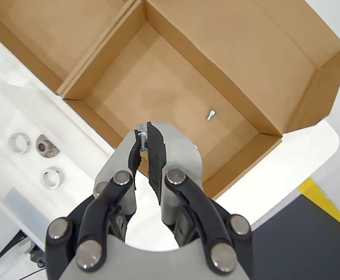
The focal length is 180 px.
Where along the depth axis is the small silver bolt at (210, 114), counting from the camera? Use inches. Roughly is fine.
~13 inches
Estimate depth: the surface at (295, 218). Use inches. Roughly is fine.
~39 inches
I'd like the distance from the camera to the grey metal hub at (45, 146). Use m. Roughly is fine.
~0.36 metres
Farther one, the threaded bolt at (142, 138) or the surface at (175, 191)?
the threaded bolt at (142, 138)
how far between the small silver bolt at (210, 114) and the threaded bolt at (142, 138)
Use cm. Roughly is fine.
~24 centimetres
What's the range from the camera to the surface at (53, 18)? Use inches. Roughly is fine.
~13 inches
